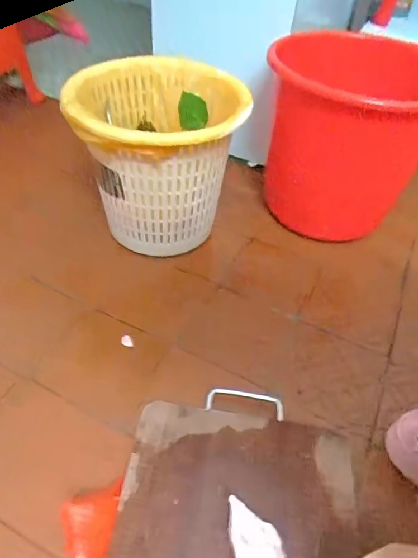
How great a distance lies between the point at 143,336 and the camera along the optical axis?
24.86 inches

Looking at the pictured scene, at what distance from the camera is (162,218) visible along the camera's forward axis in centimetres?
68.2

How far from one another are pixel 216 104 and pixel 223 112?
25 millimetres

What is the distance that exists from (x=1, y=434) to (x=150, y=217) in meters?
0.376

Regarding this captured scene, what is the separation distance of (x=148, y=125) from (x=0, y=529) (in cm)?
69.6

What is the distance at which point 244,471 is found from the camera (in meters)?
0.478

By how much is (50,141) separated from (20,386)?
92.2 cm

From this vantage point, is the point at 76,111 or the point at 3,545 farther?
the point at 76,111

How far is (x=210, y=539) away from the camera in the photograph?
1.404ft

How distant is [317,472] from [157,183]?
0.446 metres

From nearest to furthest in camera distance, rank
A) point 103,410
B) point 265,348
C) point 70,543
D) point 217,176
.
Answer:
1. point 70,543
2. point 103,410
3. point 265,348
4. point 217,176

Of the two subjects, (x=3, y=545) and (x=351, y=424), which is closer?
(x=3, y=545)

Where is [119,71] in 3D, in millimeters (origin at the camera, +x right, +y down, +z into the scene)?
(-158, -365, 729)

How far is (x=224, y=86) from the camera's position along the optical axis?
73.0 centimetres

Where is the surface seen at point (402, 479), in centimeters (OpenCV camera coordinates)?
(23.9, 24.8, 51.1)

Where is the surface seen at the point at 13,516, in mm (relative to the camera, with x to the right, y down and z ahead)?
(-211, 257, 448)

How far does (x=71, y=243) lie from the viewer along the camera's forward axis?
759 mm

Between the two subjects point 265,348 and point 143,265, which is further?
point 143,265

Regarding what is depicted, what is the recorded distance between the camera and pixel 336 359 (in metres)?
0.628

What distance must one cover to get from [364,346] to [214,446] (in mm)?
301

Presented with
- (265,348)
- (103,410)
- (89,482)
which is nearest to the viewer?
(89,482)

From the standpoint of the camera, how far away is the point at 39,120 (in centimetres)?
127.1

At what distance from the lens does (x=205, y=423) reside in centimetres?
51.0
